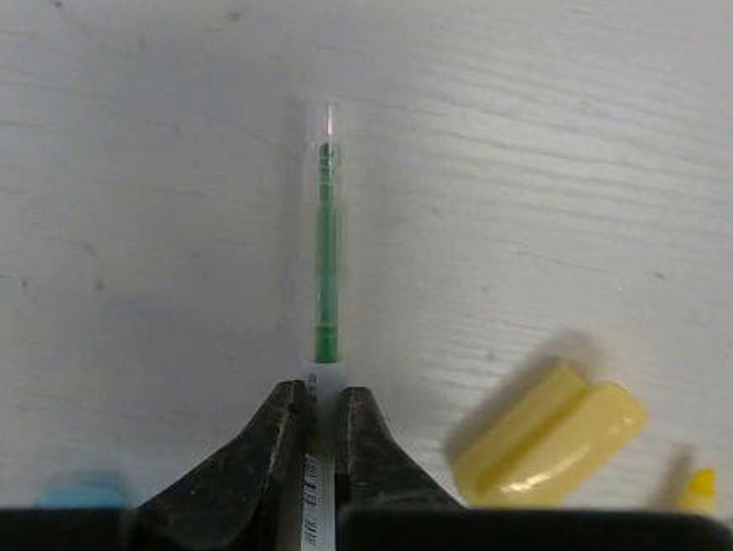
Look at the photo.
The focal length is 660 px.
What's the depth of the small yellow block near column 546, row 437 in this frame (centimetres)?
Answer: ~14.4 cm.
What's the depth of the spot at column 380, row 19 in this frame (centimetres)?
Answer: ~14.1 cm.
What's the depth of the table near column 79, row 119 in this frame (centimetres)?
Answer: ~14.5 cm.
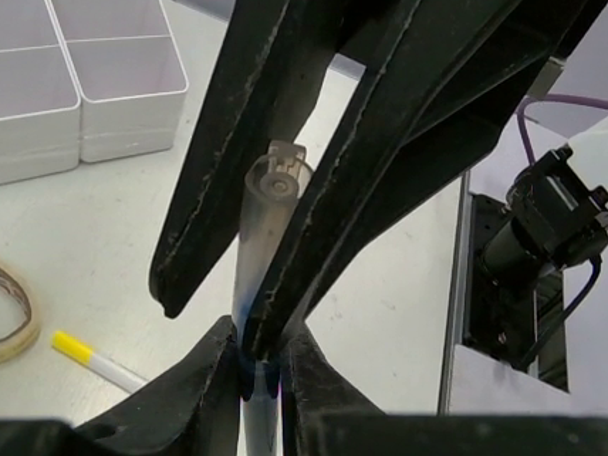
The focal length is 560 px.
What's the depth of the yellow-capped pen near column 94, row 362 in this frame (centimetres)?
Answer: ~38.2 cm.
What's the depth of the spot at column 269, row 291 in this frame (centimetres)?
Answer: ~8.0 cm.
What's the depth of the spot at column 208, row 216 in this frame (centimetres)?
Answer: ~8.4 cm.
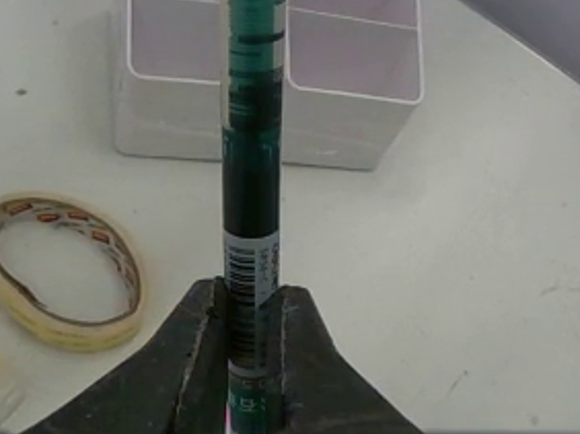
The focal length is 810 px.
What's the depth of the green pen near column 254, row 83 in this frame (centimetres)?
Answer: ~12.0 cm.
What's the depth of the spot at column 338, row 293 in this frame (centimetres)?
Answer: ~49.5 cm.
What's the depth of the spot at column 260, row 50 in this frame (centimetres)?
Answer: ~11.7 cm.
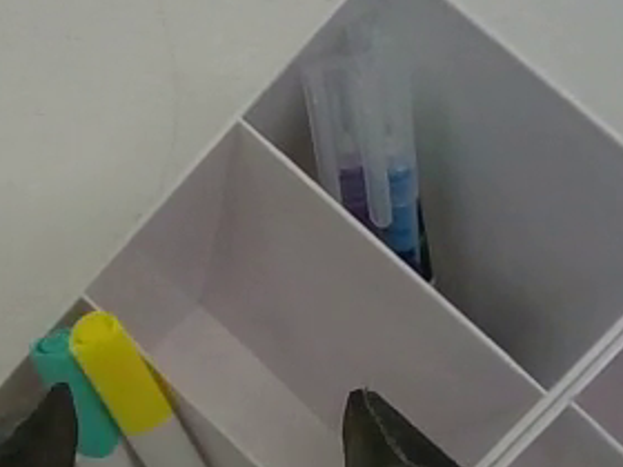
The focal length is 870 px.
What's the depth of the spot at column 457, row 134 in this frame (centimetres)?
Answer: ~22.6 cm.
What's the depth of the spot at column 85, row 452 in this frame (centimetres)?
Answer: ~19.9 cm.
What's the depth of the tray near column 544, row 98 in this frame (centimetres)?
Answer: ~20.3 cm.
